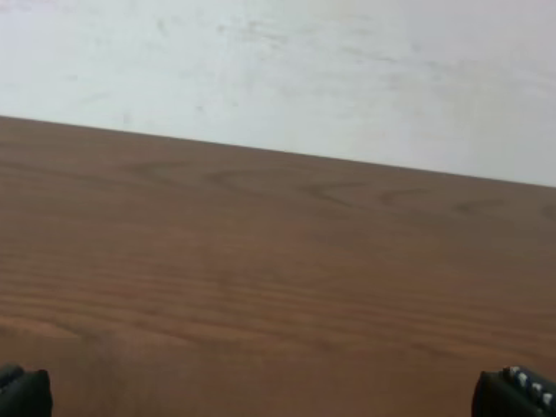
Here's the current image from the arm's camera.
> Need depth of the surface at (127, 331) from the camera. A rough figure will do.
Maybe 0.31 m.
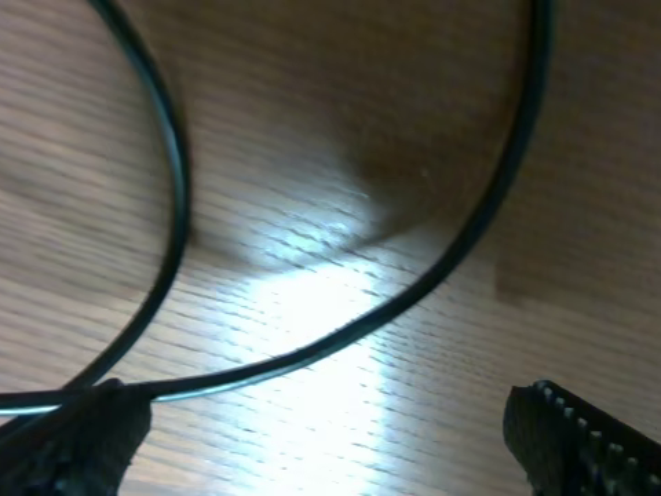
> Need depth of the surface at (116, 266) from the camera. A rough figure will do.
Maybe 0.13 m.
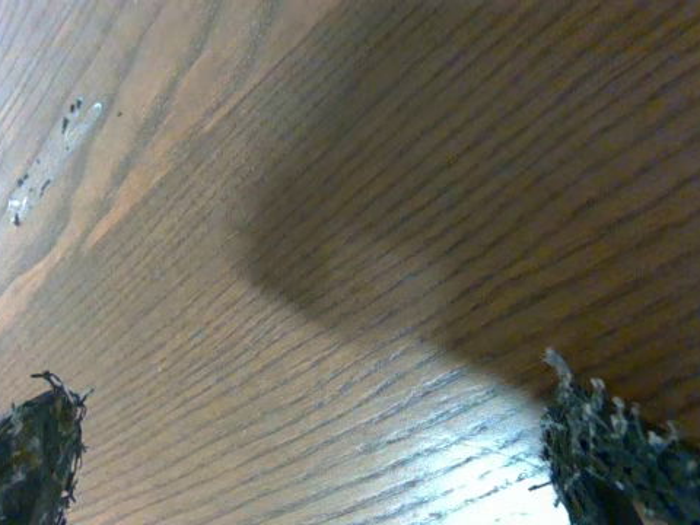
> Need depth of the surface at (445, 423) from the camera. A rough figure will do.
Maybe 0.11 m.
